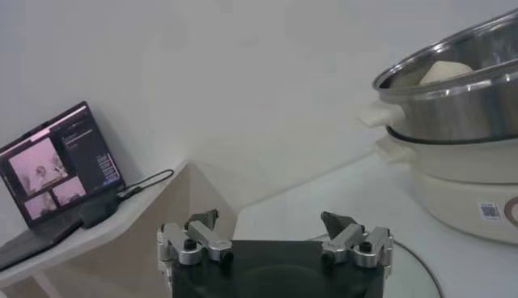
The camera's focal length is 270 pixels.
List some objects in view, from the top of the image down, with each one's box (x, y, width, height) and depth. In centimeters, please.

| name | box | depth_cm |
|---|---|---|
| white electric cooker | [359, 10, 159, 234] | 28.5 |
| stainless steel steamer pot | [371, 10, 147, 134] | 26.0 |
| black laptop | [0, 102, 124, 168] | 74.1 |
| black power adapter | [79, 169, 95, 60] | 50.6 |

